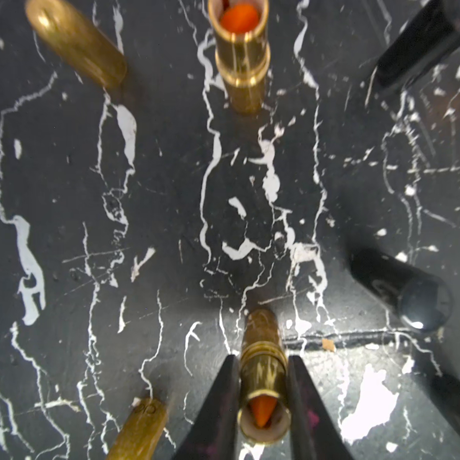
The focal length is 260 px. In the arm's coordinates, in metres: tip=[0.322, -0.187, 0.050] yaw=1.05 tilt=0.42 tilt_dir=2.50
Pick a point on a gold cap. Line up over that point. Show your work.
Gold cap: at (61, 24)
Where the gripper would land: (266, 370)
Error right in the image ~ -0.072 m
Error up in the image ~ 0.118 m
Image right, in the arm's axes = (cos(yaw), sin(yaw)) = (cos(1.05), sin(1.05)) = (0.498, 0.867)
Image up, in the arm's axes = (-sin(yaw), cos(yaw)) = (-0.867, 0.498)
Move = error right * image right + error up * image up = -0.072 * (0.498, 0.867) + 0.118 * (-0.867, 0.498) = (-0.138, -0.004) m
Target = tip + move = (0.322, -0.187) + (-0.138, -0.004) = (0.184, -0.191) m
Length of the move = sqrt((-0.138)**2 + (-0.004)**2) = 0.138 m
Lined up already (within 0.02 m)? 0.138 >= 0.02, so no
